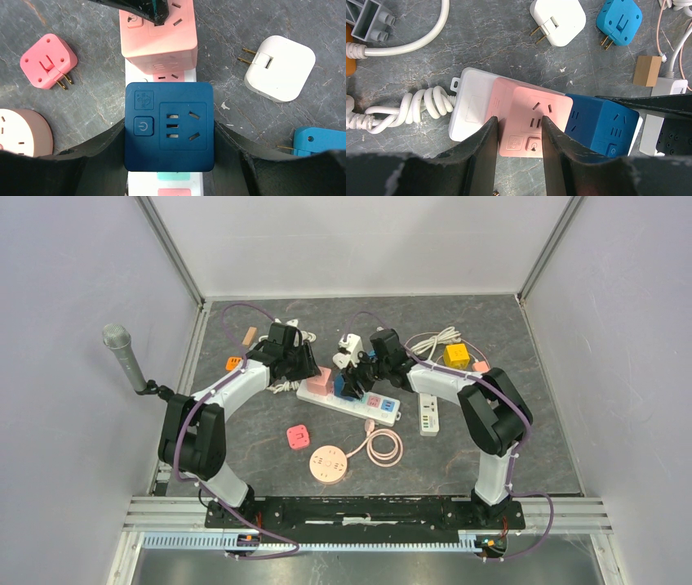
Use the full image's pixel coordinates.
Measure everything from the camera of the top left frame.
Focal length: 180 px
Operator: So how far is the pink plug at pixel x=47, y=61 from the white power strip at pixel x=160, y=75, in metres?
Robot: 0.159 metres
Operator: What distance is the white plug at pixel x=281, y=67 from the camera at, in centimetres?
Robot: 18.8 centimetres
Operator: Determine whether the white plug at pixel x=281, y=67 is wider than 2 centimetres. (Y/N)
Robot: Y
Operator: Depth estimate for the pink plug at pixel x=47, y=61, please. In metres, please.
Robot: 0.229 metres
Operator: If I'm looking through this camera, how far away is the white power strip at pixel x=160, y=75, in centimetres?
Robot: 18.9 centimetres
